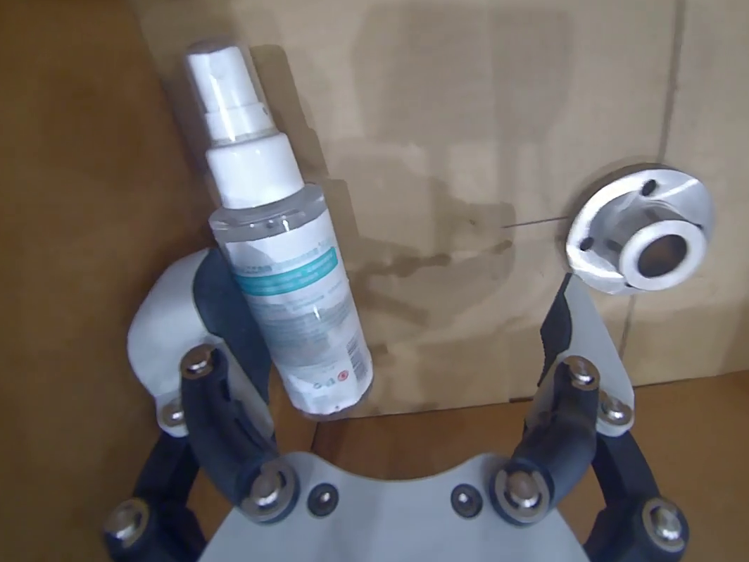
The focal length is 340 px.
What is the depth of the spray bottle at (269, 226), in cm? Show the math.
Actual size ≈ 3.6 cm
Edge pixels: (221, 249), (325, 201)
Size in pixels = √((325 - 221)² + (249 - 201)²) = 115 px
Depth = focal length × actual size / size in pixels = 340 × 3.6 / 115 = 10.6 cm
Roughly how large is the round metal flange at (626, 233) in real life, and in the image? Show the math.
Actual size ≈ 6.0 cm
Edge pixels: (566, 242), (714, 220)
Size in pixels = √((714 - 566)² + (242 - 220)²) = 150 px
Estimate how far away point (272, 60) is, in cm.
11.2
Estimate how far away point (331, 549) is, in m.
0.052
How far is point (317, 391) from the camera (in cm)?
12.7
